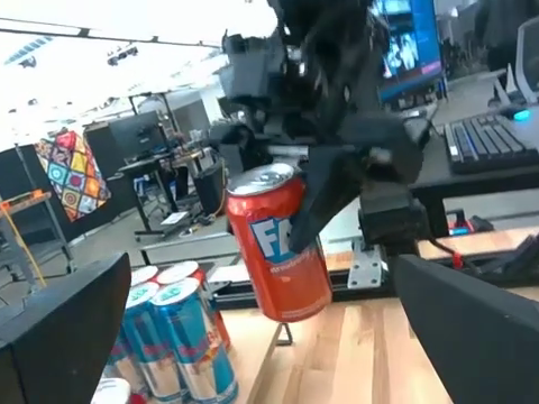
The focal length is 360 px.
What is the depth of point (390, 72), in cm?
108.4
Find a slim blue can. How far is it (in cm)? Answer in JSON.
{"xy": [121, 368], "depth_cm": 41.7}
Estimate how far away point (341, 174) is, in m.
0.262
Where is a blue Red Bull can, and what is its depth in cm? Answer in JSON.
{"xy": [189, 323], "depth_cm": 35.9}
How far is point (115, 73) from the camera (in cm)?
541.0
